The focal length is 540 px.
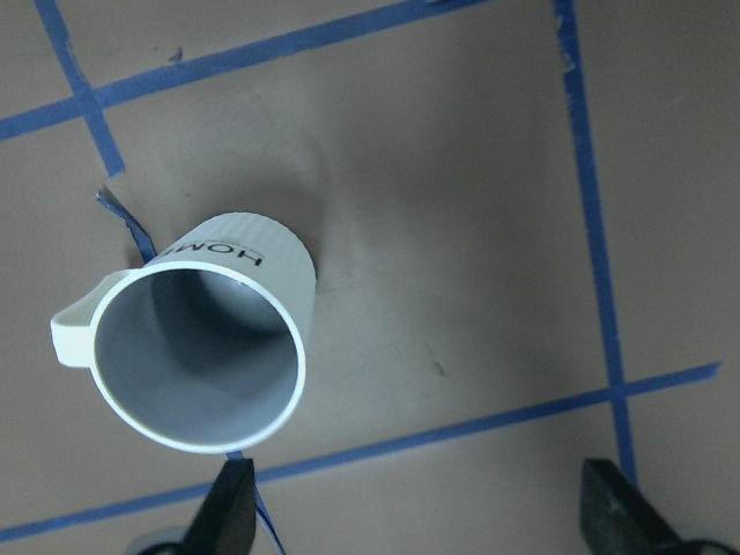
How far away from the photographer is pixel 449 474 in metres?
0.342

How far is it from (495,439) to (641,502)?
0.221 metres

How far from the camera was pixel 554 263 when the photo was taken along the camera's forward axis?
0.296 meters

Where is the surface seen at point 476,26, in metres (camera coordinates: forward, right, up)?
(0.257, 0.050, 0.122)

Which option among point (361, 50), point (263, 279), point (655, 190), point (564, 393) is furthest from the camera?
point (564, 393)

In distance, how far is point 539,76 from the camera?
26.5 centimetres

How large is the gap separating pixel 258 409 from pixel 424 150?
0.494 feet

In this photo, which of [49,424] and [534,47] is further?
[49,424]

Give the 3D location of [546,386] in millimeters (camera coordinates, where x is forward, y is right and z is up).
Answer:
(322, 104, -64)

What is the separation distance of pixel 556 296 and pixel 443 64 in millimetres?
140

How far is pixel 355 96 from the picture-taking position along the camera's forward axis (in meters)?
0.266

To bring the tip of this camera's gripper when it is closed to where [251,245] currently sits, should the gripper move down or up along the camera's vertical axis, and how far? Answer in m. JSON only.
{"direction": "up", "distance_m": 0.072}

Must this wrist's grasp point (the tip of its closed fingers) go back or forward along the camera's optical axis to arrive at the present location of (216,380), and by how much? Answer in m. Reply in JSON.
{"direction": "forward", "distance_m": 0.102}

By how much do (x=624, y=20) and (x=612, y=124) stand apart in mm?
48

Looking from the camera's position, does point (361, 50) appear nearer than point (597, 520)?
No

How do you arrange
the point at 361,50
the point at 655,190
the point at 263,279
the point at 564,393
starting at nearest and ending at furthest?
1. the point at 263,279
2. the point at 361,50
3. the point at 655,190
4. the point at 564,393

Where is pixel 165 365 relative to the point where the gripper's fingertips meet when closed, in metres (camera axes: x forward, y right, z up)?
(0.089, -0.109, 0.017)

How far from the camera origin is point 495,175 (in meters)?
0.280

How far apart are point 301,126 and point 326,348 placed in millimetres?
125

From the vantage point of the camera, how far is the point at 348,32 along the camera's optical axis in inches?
10.12

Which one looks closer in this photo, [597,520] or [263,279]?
[597,520]

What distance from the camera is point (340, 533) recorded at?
35.6 centimetres

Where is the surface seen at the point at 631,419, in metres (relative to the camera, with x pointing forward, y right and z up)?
(0.330, 0.160, -0.086)

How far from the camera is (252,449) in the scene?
333mm

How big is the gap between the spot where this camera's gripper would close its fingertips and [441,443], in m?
0.182

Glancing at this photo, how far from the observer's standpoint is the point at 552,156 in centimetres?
27.7

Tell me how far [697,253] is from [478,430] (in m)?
0.161
